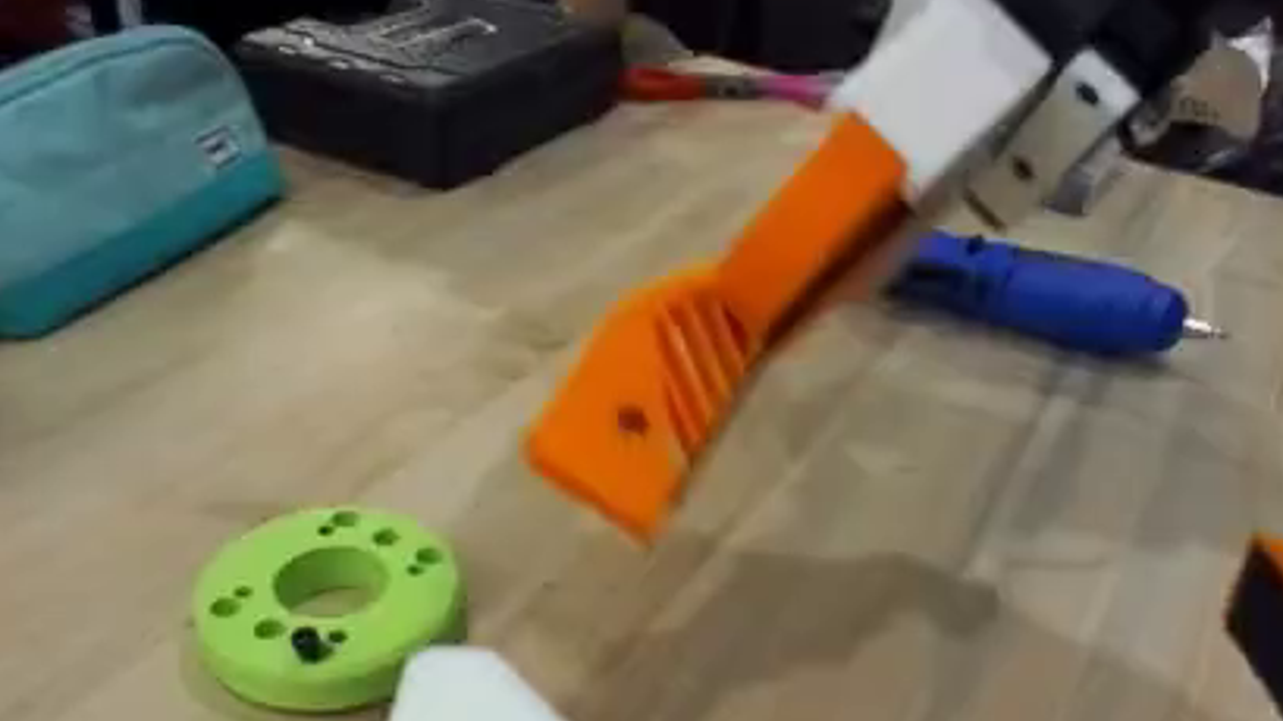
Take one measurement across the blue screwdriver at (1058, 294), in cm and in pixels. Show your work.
True size: about 4.4 cm
Endpoints: (1049, 341), (1066, 258)
Apparent size = sqrt((1066 - 1049)^2 + (341 - 258)^2) = 85 px
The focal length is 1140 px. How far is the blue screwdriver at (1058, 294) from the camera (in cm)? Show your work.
Distance from the camera = focal length * true size / apparent size = 1140 * 4.4 / 85 = 59.0 cm
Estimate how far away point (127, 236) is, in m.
0.569
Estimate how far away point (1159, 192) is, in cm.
83.8
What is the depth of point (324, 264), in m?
0.620
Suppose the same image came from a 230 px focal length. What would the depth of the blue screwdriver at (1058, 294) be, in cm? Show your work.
Distance from the camera = focal length * true size / apparent size = 230 * 4.4 / 85 = 11.9 cm
